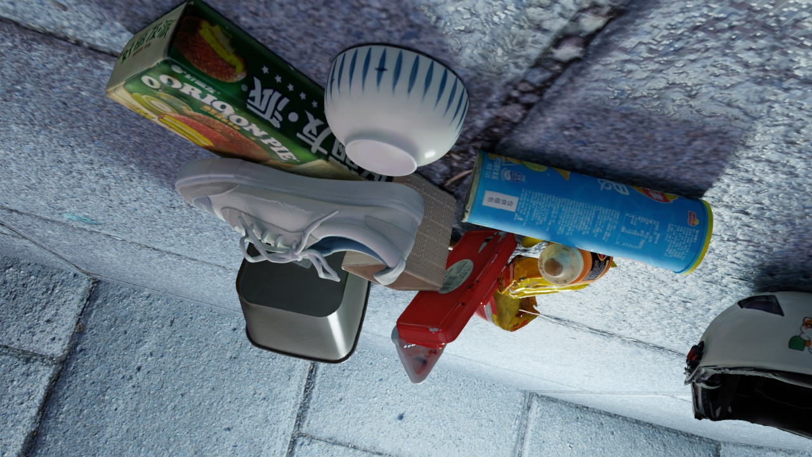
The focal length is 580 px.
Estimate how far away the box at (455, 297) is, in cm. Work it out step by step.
Opposite edges: (511, 232), (404, 368)
True span across the view ~ 20.7 cm
Span in pixels = sqrt((511 - 404)**2 + (368 - 232)**2) = 173 px
Distance = focal length * true span / span in pixels = 580 * 20.7 / 173 = 69.4 cm
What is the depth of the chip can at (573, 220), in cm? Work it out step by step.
Opposite edges: (471, 184), (709, 241)
True span across the view ~ 22.6 cm
Span in pixels = sqrt((709 - 471)**2 + (241 - 184)**2) = 245 px
Distance = focal length * true span / span in pixels = 580 * 22.6 / 245 = 53.5 cm
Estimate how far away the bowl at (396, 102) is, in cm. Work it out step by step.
Opposite edges: (324, 108), (468, 108)
True span across the view ~ 11.5 cm
Span in pixels = 468 - 324 = 144 px
Distance = focal length * true span / span in pixels = 580 * 11.5 / 144 = 46.3 cm
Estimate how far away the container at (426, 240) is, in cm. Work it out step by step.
Opposite edges: (426, 179), (386, 286)
True span across the view ~ 12.9 cm
Span in pixels = sqrt((426 - 386)**2 + (286 - 179)**2) = 114 px
Distance = focal length * true span / span in pixels = 580 * 12.9 / 114 = 65.6 cm
